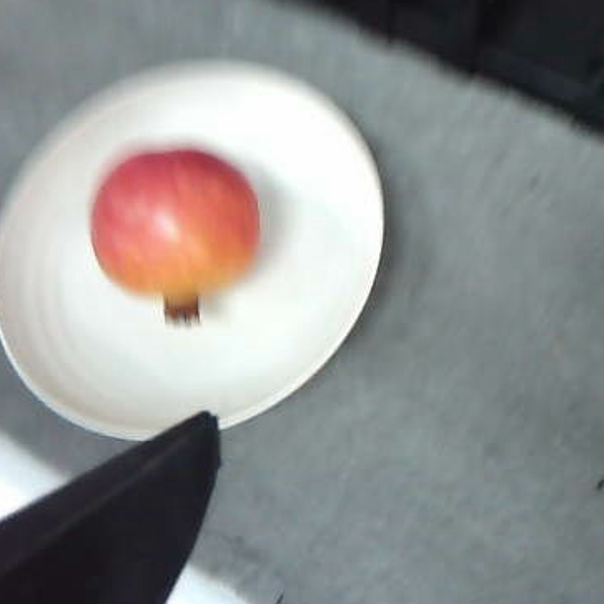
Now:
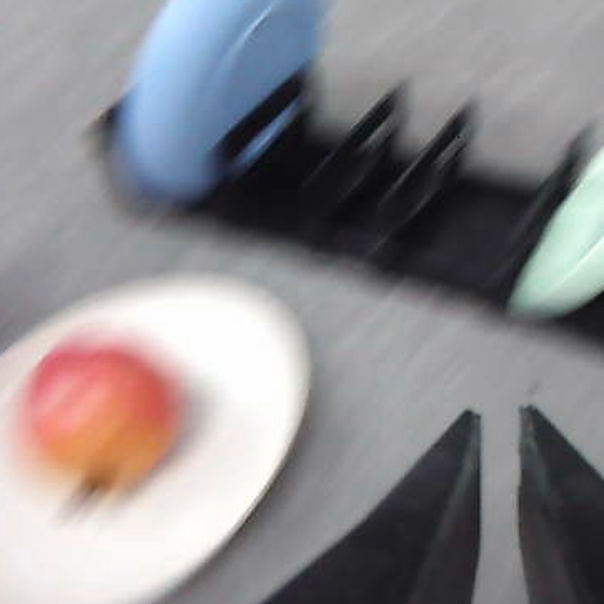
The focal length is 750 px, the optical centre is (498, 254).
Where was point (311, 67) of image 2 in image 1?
out of view
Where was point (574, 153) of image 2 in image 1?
out of view
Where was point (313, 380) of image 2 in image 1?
[389, 190]
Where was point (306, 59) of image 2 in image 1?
out of view
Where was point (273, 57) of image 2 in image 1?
out of view
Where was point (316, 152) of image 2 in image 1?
out of view
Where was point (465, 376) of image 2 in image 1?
[552, 199]
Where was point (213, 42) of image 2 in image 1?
out of view
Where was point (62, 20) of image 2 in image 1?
out of view
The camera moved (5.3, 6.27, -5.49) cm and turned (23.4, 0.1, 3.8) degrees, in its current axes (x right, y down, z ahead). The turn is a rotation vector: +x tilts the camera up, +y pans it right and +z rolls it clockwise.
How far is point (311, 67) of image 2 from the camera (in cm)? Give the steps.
In image 1: out of view, so can't triangulate
Depth by eye ≈ 57.8 cm
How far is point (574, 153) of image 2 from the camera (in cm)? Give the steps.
In image 1: out of view, so can't triangulate
Depth by eye ≈ 50.3 cm
